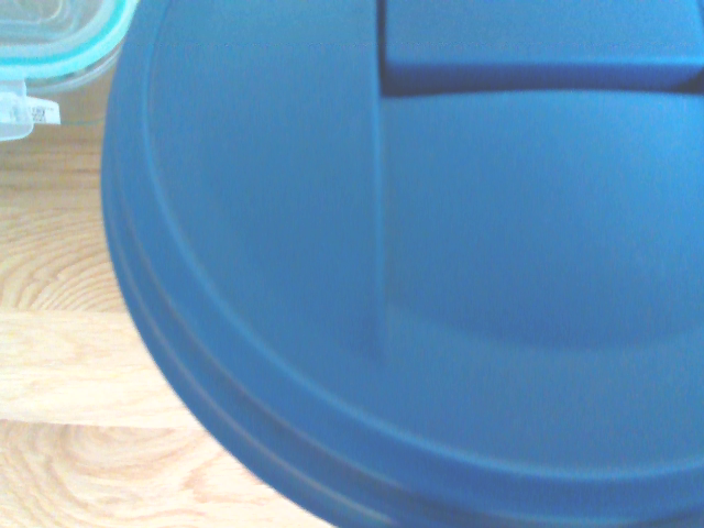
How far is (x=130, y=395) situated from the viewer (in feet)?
0.95

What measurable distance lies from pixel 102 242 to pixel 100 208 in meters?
0.02

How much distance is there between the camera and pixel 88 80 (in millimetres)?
292

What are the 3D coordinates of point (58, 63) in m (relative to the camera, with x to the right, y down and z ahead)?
(-0.121, -0.080, 0.276)

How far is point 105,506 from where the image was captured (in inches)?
10.75

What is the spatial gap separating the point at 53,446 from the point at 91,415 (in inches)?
0.75

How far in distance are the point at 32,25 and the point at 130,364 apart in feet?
0.49

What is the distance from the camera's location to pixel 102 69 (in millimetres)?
289

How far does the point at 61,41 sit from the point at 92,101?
0.128 feet

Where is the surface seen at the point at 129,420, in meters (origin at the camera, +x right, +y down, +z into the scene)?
(-0.095, 0.069, 0.285)

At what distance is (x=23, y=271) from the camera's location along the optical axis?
0.31 meters

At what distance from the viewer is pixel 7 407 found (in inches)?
11.29

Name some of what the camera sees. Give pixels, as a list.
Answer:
- blue lid (440, 274)

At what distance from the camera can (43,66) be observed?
0.27 metres

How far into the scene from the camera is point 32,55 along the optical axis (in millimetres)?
275
